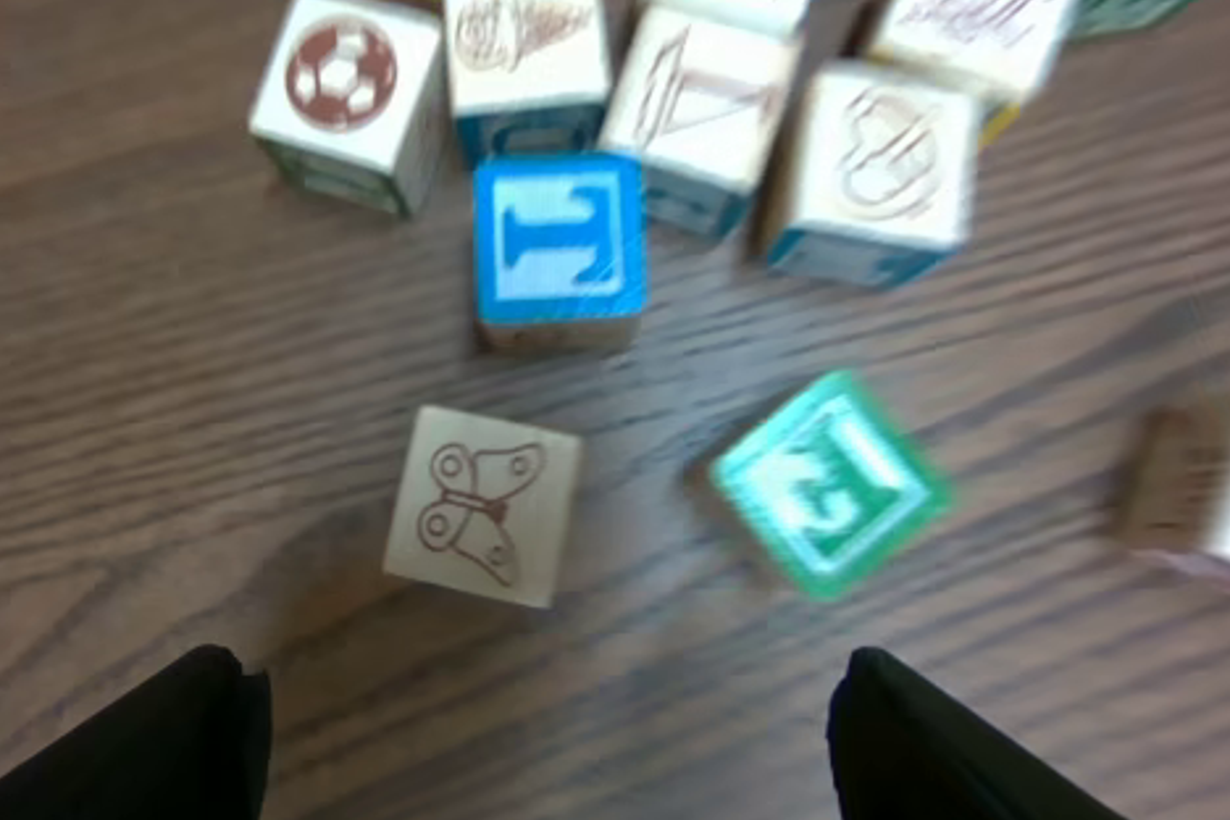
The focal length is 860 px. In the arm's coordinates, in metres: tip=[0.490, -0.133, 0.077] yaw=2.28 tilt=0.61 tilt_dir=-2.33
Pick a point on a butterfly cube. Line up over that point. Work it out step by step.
Butterfly cube: at (482, 503)
Going straight down, the gripper lands at: (538, 615)
Offset right in the image ≈ -0.009 m
Offset up in the image ≈ 0.022 m
Image right, in the arm's axes = (cos(yaw), sin(yaw)) = (cos(2.28), sin(2.28)) = (-0.651, 0.759)
Image up, in the arm's axes = (-sin(yaw), cos(yaw)) = (-0.759, -0.651)
Move = offset right · image right + offset up · image up = -0.009 · (-0.651, 0.759) + 0.022 · (-0.759, -0.651) = (-0.011, -0.021) m
New position = tip + move = (0.490, -0.133) + (-0.011, -0.021) = (0.479, -0.154) m
Length of the move = √((-0.011)² + (-0.021)²) = 0.024 m
Lined up before the move (within 0.02 m)? 0.024 ≥ 0.02, so no
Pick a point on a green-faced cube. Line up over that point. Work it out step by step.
Green-faced cube: at (826, 482)
Going straight down, the gripper lands at: (538, 615)
Offset right in the image ≈ 0.050 m
Offset up in the image ≈ 0.027 m
Image right, in the arm's axes = (cos(yaw), sin(yaw)) = (cos(2.28), sin(2.28)) = (-0.651, 0.759)
Image up, in the arm's axes = (-sin(yaw), cos(yaw)) = (-0.759, -0.651)
Move = offset right · image right + offset up · image up = 0.050 · (-0.651, 0.759) + 0.027 · (-0.759, -0.651) = (-0.053, 0.020) m
New position = tip + move = (0.490, -0.133) + (-0.053, 0.020) = (0.437, -0.113) m
Length of the move = √((-0.053)² + 0.020²) = 0.057 m
Lined up before the move (within 0.02 m)? 0.057 ≥ 0.02, so no
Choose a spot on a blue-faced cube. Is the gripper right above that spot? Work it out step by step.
Blue-faced cube: at (558, 250)
Going straight down, the gripper lands at: (538, 615)
Offset right in the image ≈ 0.005 m
Offset up in the image ≈ 0.067 m
Image right, in the arm's axes = (cos(yaw), sin(yaw)) = (cos(2.28), sin(2.28)) = (-0.651, 0.759)
Image up, in the arm's axes = (-sin(yaw), cos(yaw)) = (-0.759, -0.651)
Move = offset right · image right + offset up · image up = 0.005 · (-0.651, 0.759) + 0.067 · (-0.759, -0.651) = (-0.054, -0.040) m
New position = tip + move = (0.490, -0.133) + (-0.054, -0.040) = (0.436, -0.173) m
Length of the move = √((-0.054)² + (-0.040)²) = 0.067 m
Lined up (within 0.02 m)? 0.067 ≥ 0.02, so no
